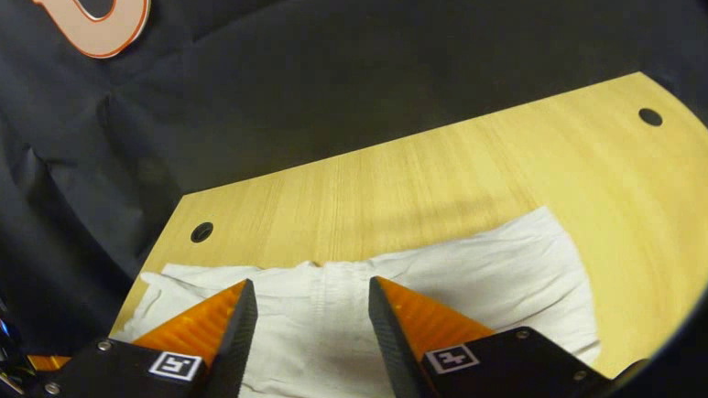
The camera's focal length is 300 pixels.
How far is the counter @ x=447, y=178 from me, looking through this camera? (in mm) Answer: About 408mm.
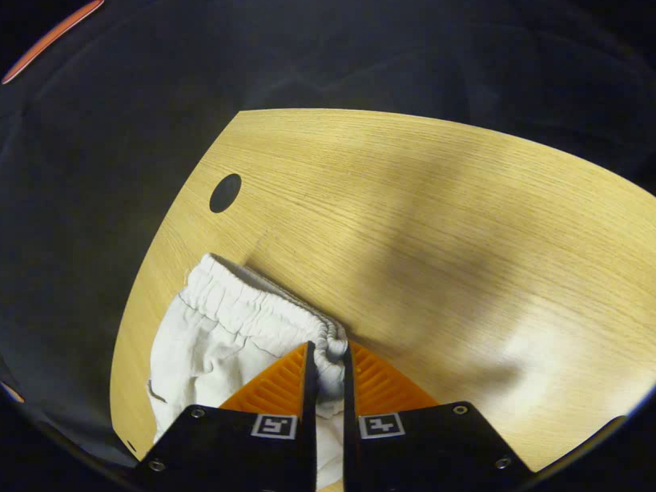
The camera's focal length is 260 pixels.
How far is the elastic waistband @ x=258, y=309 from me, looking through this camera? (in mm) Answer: About 157mm.
